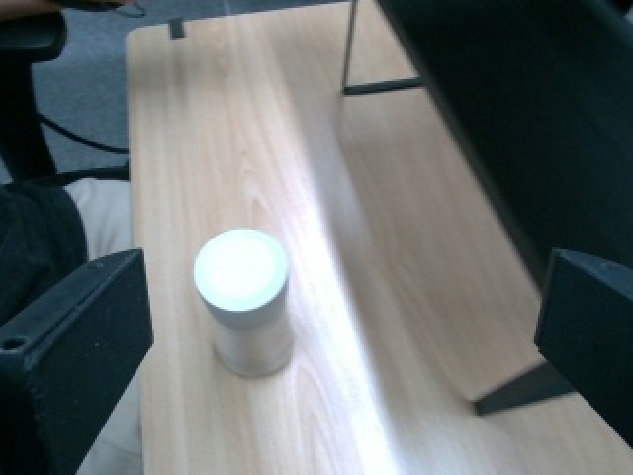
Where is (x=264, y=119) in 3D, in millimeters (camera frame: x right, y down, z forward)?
(-71, -158, 576)

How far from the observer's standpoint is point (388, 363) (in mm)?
421

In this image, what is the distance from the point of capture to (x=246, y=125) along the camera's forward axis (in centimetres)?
56.9

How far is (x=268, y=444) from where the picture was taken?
0.378 meters

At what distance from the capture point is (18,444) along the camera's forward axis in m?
0.058

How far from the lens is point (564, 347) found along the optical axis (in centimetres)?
9.0

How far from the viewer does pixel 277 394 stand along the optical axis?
1.313 feet

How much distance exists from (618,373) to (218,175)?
491 mm

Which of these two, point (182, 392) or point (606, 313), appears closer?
point (606, 313)

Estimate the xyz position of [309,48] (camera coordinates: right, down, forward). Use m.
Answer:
(-0.011, -0.290, 0.658)

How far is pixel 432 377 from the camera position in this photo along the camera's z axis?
1.368ft

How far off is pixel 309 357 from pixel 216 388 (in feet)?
0.304

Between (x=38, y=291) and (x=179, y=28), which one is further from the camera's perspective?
(x=179, y=28)

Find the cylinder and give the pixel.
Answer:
(244, 297)

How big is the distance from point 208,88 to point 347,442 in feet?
1.598

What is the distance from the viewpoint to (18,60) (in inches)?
19.05

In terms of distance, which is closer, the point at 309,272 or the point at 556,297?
the point at 556,297

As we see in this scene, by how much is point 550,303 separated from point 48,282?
511 mm
